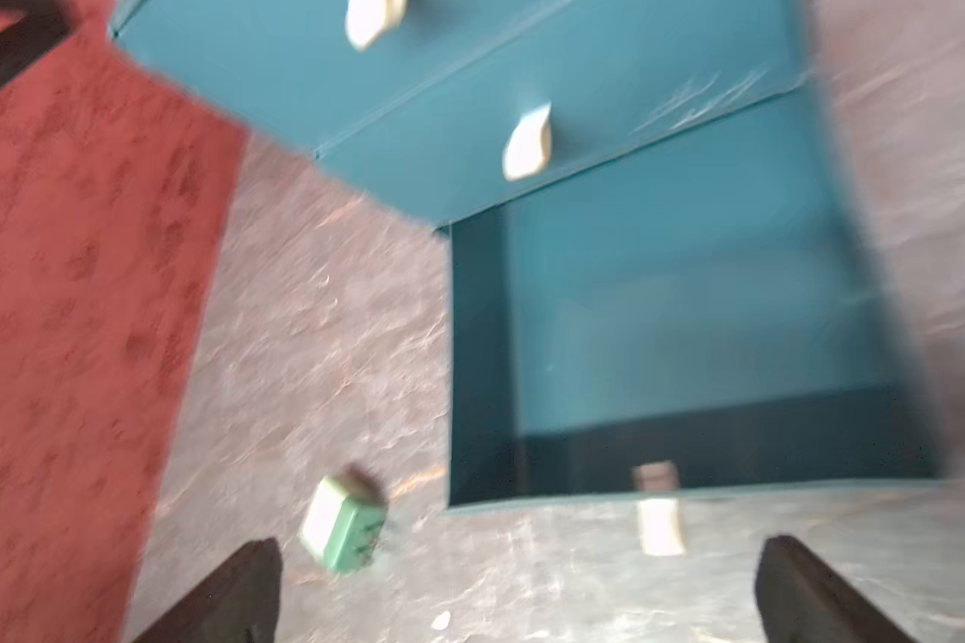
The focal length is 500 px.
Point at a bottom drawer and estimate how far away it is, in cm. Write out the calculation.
Location: (672, 321)
Opposite edges: (452, 309), (876, 282)
Size in the image = √((876 − 452)² + (309 − 282)²) = 425 px
Actual size ≈ 19.8 cm
Distance from the camera = focal length × actual size / size in the image = 500 × 19.8 / 425 = 23.3 cm
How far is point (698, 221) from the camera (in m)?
0.262
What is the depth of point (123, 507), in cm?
56.0
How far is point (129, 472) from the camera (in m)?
0.569
